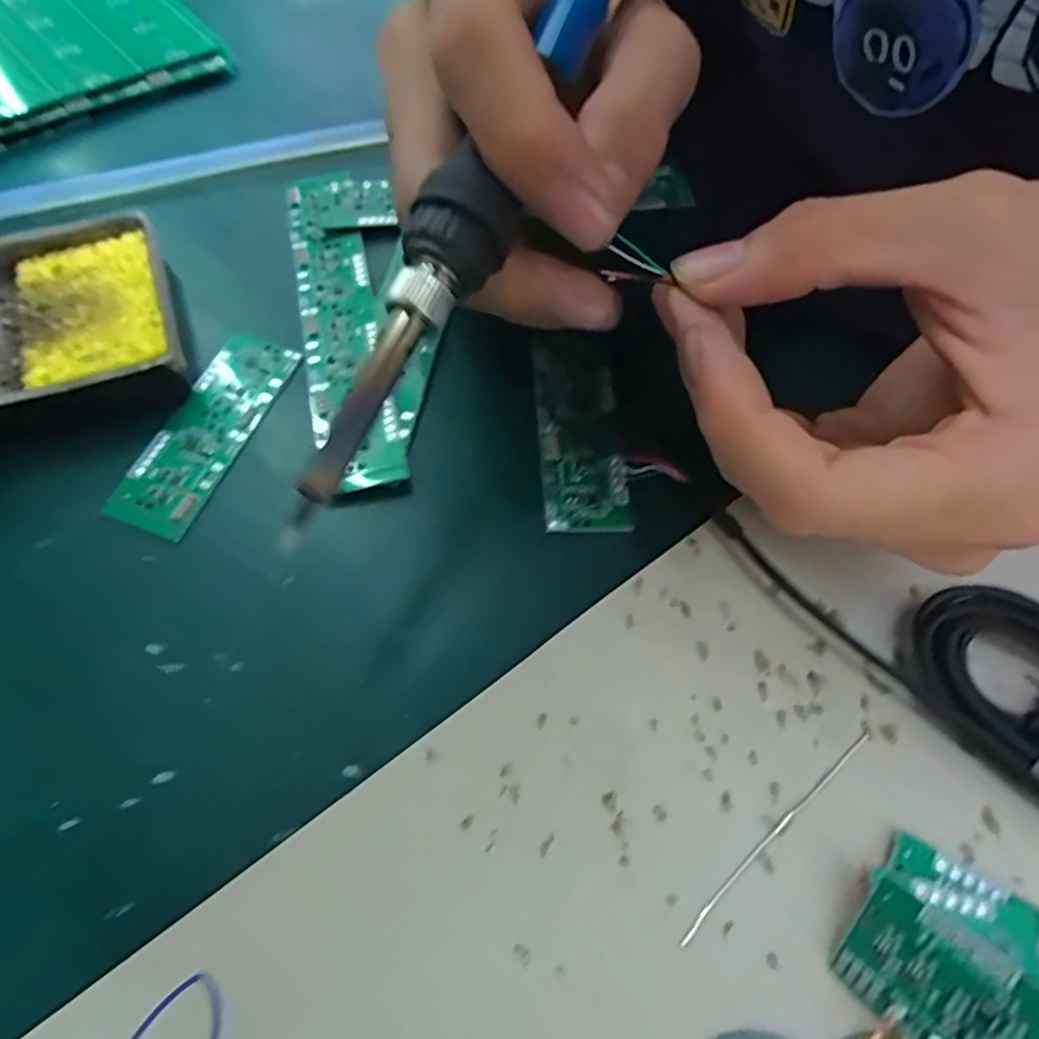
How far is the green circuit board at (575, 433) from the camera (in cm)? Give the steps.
Edge pixels: (570, 333), (590, 533)
Physical size ≈ 6.3 cm
Size in the image = sqrt((590 - 570)^2 + (533 - 333)^2) = 201 px
Focal length ≈ 660 px
Depth = focal length * physical size / size in the image = 660 * 6.3 / 201 = 20.7 cm
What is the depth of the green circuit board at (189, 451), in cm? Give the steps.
Edge pixels: (266, 341), (138, 528)
Physical size ≈ 6.8 cm
Size in the image = sqrt((266 - 138)^2 + (528 - 341)^2) = 227 px
Depth = focal length * physical size / size in the image = 660 * 6.8 / 227 = 19.8 cm
